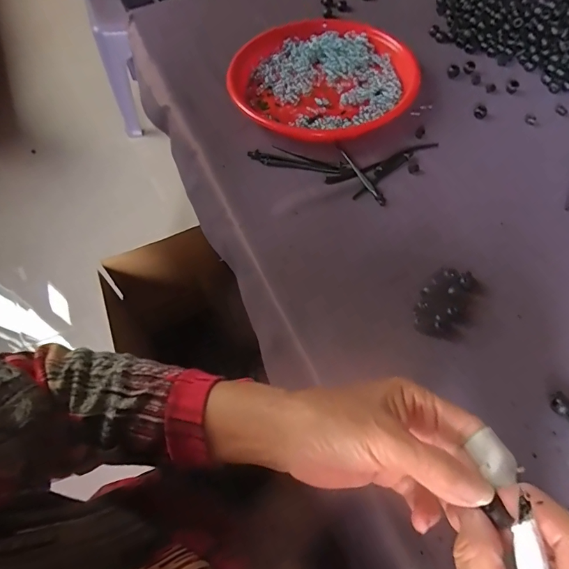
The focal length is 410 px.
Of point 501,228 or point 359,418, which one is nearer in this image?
point 359,418

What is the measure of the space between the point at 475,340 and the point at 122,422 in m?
0.306

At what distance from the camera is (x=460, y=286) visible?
0.400 meters

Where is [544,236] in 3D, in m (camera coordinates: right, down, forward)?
(0.277, -0.051, 0.438)

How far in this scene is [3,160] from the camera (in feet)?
4.572

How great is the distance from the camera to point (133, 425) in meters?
0.285

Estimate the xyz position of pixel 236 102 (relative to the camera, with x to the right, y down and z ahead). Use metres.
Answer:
(-0.066, -0.248, 0.559)

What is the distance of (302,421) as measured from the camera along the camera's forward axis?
23.8cm

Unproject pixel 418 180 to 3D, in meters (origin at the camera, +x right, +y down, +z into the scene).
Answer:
(0.160, -0.125, 0.492)

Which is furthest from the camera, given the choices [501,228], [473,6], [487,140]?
[473,6]

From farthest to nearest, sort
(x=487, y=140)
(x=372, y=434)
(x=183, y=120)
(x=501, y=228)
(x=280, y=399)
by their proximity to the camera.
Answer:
(x=183, y=120), (x=487, y=140), (x=501, y=228), (x=280, y=399), (x=372, y=434)

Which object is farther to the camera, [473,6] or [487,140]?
[473,6]

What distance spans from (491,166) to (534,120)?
0.113 m

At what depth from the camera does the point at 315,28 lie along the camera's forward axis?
0.624 m

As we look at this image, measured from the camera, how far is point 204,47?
2.504 ft

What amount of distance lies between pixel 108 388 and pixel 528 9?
0.762 metres

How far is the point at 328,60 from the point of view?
1.983 feet

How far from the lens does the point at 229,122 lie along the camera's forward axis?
56.1 cm

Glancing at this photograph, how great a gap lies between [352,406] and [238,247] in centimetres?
28.5

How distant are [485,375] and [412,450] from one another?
18.3cm

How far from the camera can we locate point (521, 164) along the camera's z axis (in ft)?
1.606

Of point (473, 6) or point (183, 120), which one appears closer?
point (183, 120)

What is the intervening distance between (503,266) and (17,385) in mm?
437
